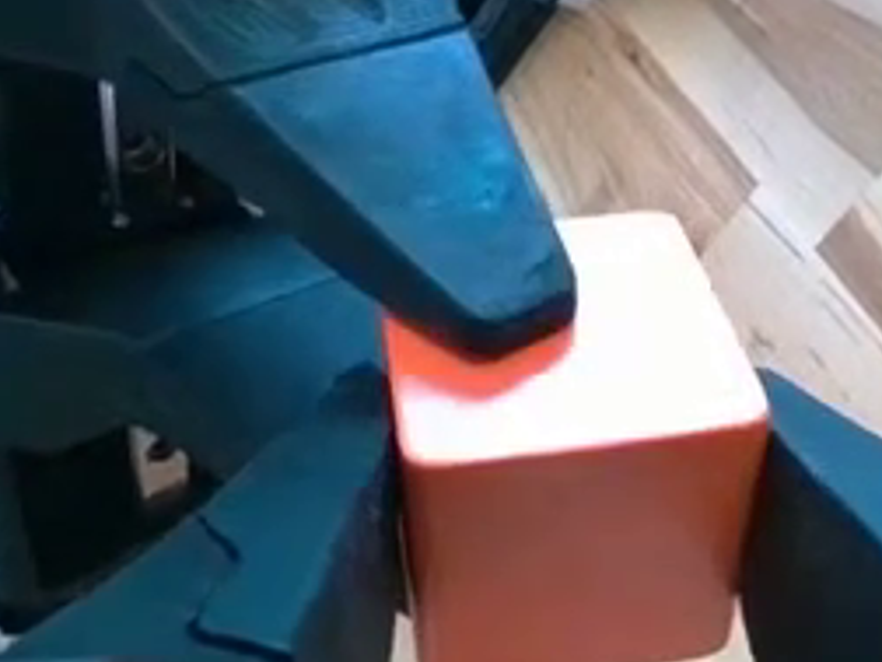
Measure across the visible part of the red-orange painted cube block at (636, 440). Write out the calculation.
Actual span ~ 2.8 cm
Opposite edges: (403, 471), (767, 423)
Span in pixels = sqrt((767 - 403)**2 + (471 - 423)**2) = 367 px
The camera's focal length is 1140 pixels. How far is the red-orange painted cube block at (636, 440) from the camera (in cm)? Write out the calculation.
Distance from the camera = focal length * actual span / span in pixels = 1140 * 2.8 / 367 = 8.7 cm
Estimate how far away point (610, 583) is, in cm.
9.5
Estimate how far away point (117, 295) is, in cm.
14.9
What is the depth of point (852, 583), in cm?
7.3
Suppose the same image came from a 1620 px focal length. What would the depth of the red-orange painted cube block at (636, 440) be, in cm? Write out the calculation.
Distance from the camera = focal length * actual span / span in pixels = 1620 * 2.8 / 367 = 12.4 cm
